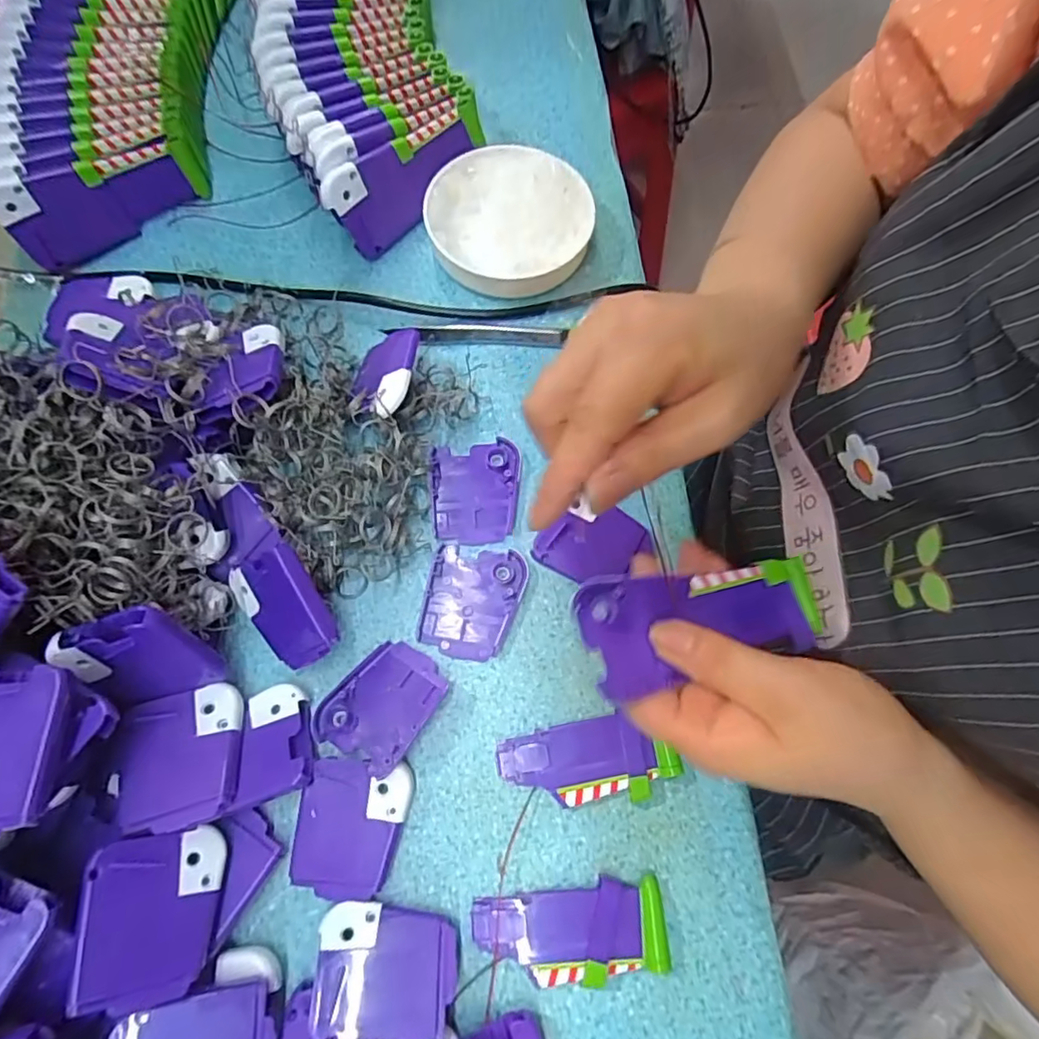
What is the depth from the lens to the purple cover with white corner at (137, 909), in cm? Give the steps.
Edge pixels: (147, 836), (147, 1009)
Physical span parallel to the image plane ≈ 7.2 cm
Apparent span = 1009 − 836 = 173 px
Focal length ≈ 580 px
Distance = focal length × physical span / apparent span = 580 × 7.2 / 173 = 24.1 cm
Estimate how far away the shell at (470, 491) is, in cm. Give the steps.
Edge pixels: (476, 444), (475, 546)
Physical span parallel to the image plane ≈ 5.9 cm
Apparent span = √((476 − 475)² + (546 − 444)²) = 102 px
Distance = focal length × physical span / apparent span = 580 × 5.9 / 102 = 33.5 cm
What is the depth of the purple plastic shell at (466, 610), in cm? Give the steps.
Edge pixels: (484, 550), (461, 660)
Physical span parallel to the image plane ≈ 6.2 cm
Apparent span = √((484 − 461)² + (660 − 550)²) = 112 px
Distance = focal length × physical span / apparent span = 580 × 6.2 / 112 = 32.1 cm
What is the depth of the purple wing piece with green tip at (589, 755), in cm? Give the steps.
Edge pixels: (497, 770), (677, 754)
Physical span parallel to the image plane ≈ 9.2 cm
Apparent span = √((677 − 497)² + (770 − 754)²) = 181 px
Distance = focal length × physical span / apparent span = 580 × 9.2 / 181 = 29.5 cm
